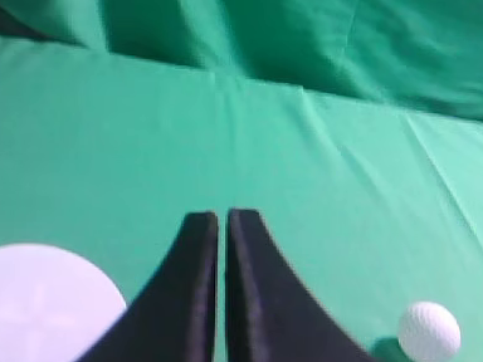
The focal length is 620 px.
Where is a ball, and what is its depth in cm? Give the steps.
Position in the image: (429, 334)
Edges: (407, 355), (449, 312)
Span in pixels = sqrt((449 - 407)^2 + (355 - 312)^2) = 60 px
True span: about 4.0 cm
Distance from the camera = focal length * true span / span in pixels = 620 * 4.0 / 60 = 41.3 cm
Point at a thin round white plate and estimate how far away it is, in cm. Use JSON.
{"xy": [20, 309], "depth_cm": 37.4}
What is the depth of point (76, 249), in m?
0.440
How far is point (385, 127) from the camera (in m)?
0.722
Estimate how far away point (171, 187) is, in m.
0.529
